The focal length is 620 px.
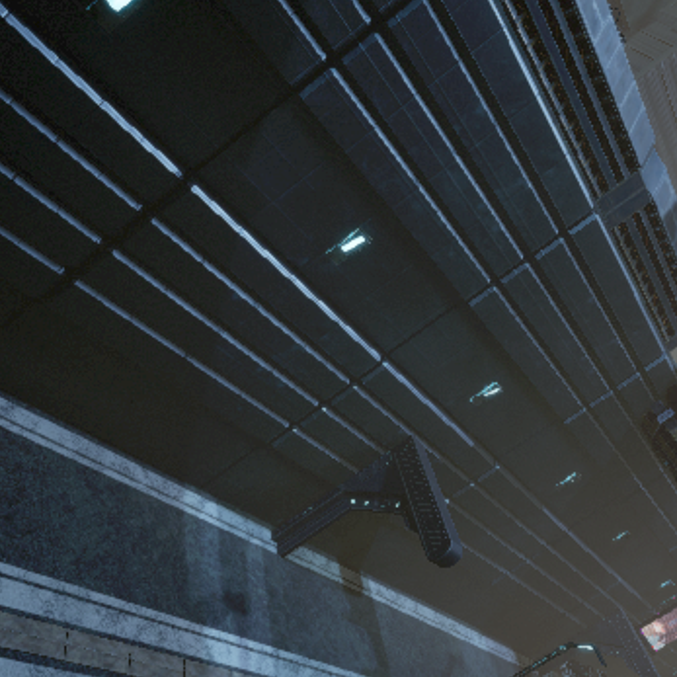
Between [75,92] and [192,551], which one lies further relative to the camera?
[192,551]

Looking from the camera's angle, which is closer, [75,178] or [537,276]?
[75,178]

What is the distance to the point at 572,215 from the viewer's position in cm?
1323

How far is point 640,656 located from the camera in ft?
82.6

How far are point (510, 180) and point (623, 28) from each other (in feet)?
60.9

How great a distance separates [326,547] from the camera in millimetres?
19417

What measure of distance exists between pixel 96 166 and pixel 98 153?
324 millimetres

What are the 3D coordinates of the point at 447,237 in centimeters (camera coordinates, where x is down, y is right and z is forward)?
(-215, 239, 1306)

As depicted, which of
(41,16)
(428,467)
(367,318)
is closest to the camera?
(41,16)

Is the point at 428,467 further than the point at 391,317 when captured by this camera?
Yes

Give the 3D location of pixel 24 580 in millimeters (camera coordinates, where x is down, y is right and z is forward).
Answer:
(4072, -5095, 11530)

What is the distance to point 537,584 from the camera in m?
23.5

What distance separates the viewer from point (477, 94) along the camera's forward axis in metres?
11.3

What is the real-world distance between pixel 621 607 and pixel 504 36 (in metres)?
26.3

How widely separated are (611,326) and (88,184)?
12.3m

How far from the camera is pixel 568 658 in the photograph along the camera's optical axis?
27.3 meters

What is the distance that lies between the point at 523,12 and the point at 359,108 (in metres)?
3.51

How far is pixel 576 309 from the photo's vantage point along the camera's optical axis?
15.0 meters

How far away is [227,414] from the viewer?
49.3 ft

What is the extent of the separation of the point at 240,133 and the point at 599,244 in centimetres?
822

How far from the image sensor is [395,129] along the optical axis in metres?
11.5

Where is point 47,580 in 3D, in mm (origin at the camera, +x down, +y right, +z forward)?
(4214, -4874, 11859)

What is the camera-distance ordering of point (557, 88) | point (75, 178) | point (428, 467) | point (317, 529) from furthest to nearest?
point (317, 529), point (428, 467), point (557, 88), point (75, 178)
